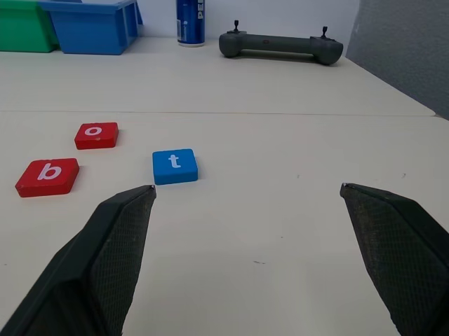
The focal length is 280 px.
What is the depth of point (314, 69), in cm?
50.1
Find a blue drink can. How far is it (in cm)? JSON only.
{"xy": [189, 20], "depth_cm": 56.7}
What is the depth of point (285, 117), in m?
0.312
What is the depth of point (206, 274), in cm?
13.7
